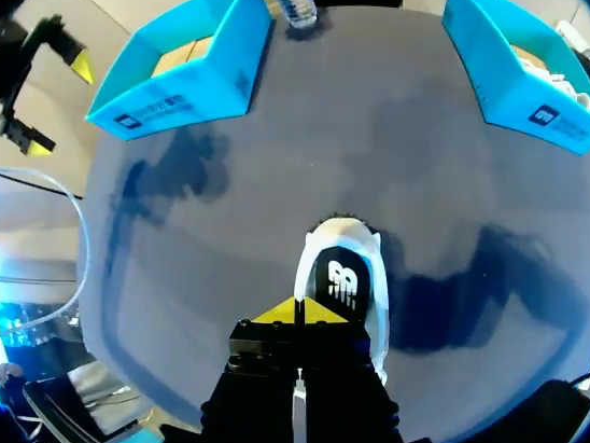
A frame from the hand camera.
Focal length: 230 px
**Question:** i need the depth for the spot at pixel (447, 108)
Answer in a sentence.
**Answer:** The spot at pixel (447, 108) sits 269 mm from the camera.

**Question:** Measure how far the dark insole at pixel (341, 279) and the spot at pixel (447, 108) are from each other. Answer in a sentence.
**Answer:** A string stretched from the dark insole at pixel (341, 279) to the spot at pixel (447, 108) would measure 314 mm.

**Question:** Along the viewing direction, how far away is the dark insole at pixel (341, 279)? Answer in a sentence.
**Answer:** Looking through the camera, the dark insole at pixel (341, 279) is about 213 mm away.

